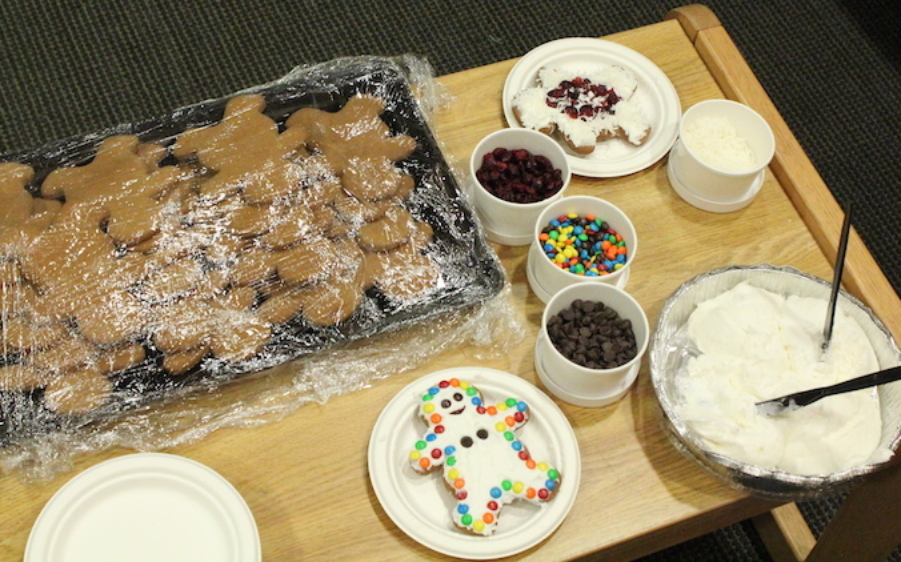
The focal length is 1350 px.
1. Tell me the distance from the viewpoint to the white paper plate near (645, 95). Use inches. Format: JSON
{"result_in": 52.2}
2. Who's farther from the camera here, the bowl of chocolate chips near (591, 344) or the paper plate with decorated cookie near (595, 104)? Format: JSON
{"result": "paper plate with decorated cookie"}
3. Quick sanity check: the decorated gingerbread man cookie near (480, 454) more than 22 inches out from the camera? Format: JSON
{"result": true}
4. distance camera the point at (55, 161)
Use inches. Format: JSON
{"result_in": 48.4}
5. How far into the scene is the point at (725, 191), counting from the camera (inches)? Format: JSON
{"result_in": 48.6}
6. Guess how far the point at (240, 300) is from the lens. Use inches. Format: JSON
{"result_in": 45.2}
